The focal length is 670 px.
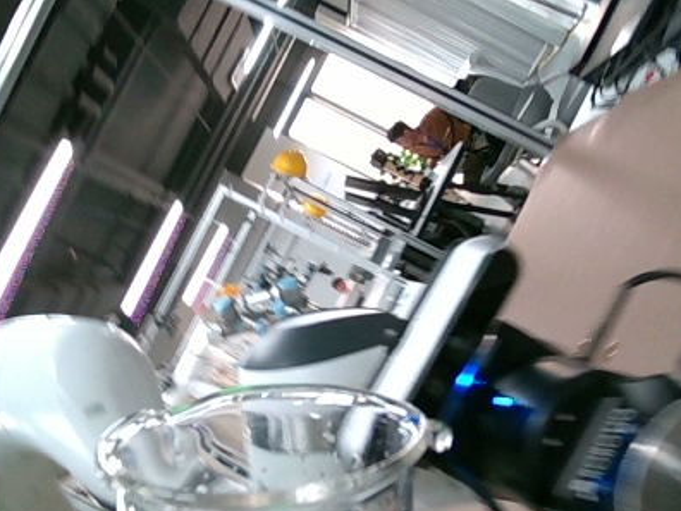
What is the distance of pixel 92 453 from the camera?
44.5 cm

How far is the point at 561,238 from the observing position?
3.629ft

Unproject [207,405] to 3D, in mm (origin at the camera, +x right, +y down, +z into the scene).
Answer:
(-27, 31, 136)

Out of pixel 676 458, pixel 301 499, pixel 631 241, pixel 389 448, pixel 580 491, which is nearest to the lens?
pixel 301 499

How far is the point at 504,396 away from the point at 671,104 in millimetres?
813

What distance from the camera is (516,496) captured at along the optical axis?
263 mm

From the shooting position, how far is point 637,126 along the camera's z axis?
1011 mm

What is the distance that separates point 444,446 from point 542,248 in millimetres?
970

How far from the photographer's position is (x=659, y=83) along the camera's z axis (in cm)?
101.5

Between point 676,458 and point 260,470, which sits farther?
point 676,458

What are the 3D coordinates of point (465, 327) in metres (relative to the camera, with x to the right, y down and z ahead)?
(0.047, 0.028, 0.253)

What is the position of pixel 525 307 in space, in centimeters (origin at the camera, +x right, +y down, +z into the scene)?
(30.7, 8.6, 110.4)

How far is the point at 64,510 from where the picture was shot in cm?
57.9

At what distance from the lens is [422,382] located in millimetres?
244

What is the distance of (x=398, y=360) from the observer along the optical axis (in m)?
0.262

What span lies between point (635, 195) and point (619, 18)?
1.811 feet

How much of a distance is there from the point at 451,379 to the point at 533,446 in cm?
3.9

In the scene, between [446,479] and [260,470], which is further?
[446,479]

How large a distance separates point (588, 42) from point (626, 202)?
60.3cm

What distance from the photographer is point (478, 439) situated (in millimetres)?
258

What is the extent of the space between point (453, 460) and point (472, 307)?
0.065m

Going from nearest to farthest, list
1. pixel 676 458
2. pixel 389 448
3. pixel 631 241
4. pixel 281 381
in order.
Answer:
pixel 389 448 < pixel 676 458 < pixel 281 381 < pixel 631 241

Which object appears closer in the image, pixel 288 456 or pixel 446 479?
pixel 288 456
